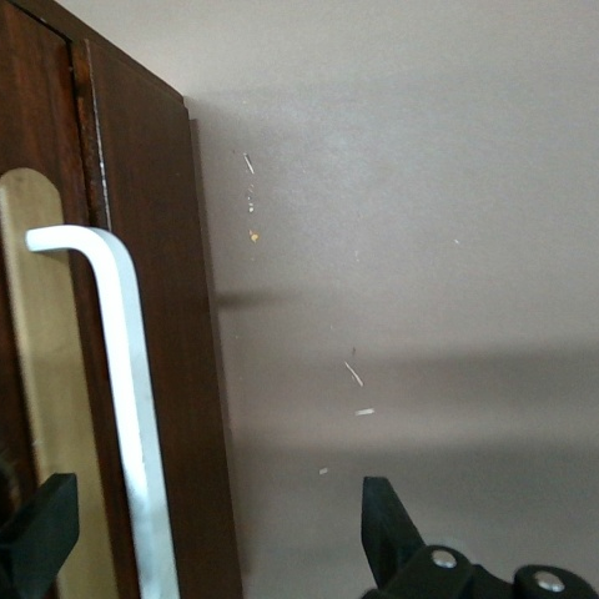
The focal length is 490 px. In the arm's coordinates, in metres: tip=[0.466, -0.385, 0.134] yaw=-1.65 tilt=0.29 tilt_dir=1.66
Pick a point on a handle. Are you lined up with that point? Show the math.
Handle: at (100, 246)
Spot straight below the gripper: (300, 374)
Gap right in the picture ~ -0.034 m
Gap up in the picture ~ 0.083 m
Picture right, in the arm's axes = (cos(yaw), sin(yaw)) = (cos(-1.65), sin(-1.65)) = (-0.079, -0.997)
Picture up, in the arm's axes = (-sin(yaw), cos(yaw)) = (0.997, -0.079)
Move = gap right * picture right + gap up * picture up = -0.034 * (-0.079, -0.997) + 0.083 * (0.997, -0.079) = (0.085, 0.027) m
Target = tip + move = (0.466, -0.385) + (0.085, 0.027) = (0.551, -0.358) m
Distance to move = sqrt(0.085**2 + 0.027**2) = 0.089 m
Lined up (within 0.02 m)? 0.089 >= 0.02, so no
